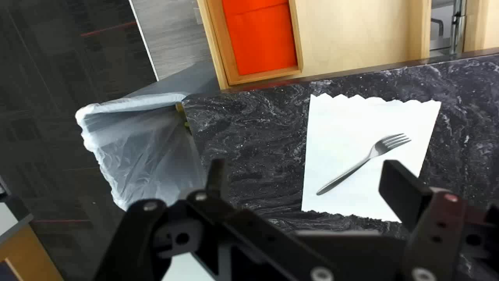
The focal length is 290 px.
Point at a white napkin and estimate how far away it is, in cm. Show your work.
Position in the image: (351, 122)
Opposite edges: (306, 151), (422, 161)
Size in the image = √((422 - 306)² + (161 - 151)²) = 116 px
Physical size ≈ 19.5 cm
Depth = focal length · physical size / size in the image = 290 · 19.5 / 116 = 48.8 cm
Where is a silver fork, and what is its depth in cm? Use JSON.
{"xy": [394, 141], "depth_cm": 47.9}
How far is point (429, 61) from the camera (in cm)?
42.9
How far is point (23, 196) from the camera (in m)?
2.299
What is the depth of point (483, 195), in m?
0.490
